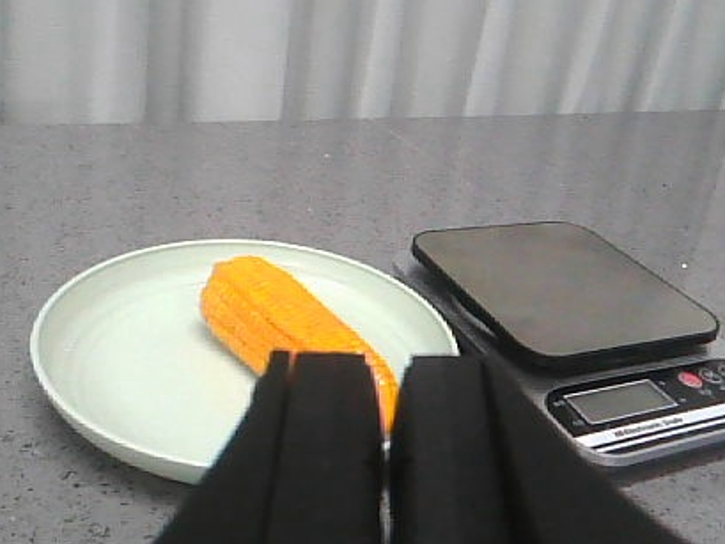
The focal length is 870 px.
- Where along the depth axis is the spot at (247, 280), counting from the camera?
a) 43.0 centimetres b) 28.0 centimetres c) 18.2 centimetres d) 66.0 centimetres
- a
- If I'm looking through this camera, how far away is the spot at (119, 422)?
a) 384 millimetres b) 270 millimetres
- a
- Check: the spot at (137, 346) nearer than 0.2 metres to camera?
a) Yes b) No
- b
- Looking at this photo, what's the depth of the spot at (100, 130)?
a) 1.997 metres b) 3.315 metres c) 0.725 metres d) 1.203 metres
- c
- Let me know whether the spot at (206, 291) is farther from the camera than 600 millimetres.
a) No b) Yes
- a
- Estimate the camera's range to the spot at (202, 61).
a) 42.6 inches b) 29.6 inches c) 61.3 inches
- b
